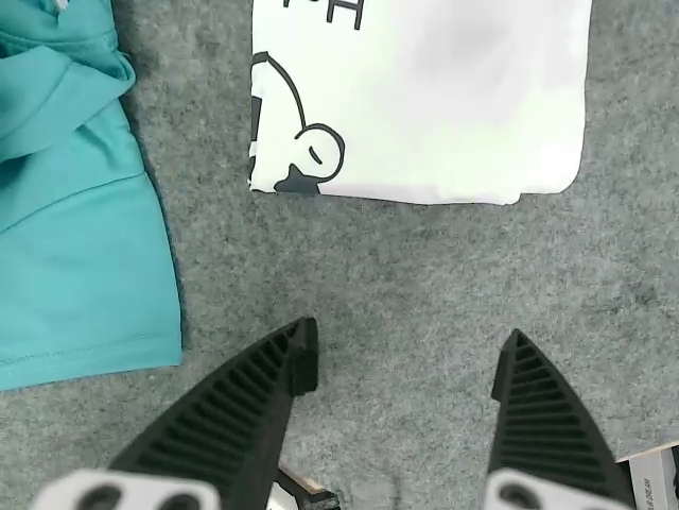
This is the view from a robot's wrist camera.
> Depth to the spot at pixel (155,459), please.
3.2 inches.
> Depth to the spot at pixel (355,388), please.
10.7 inches.
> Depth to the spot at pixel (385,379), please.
10.7 inches.
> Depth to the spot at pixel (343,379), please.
10.7 inches.
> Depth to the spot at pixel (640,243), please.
10.7 inches.
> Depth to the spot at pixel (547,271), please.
10.7 inches.
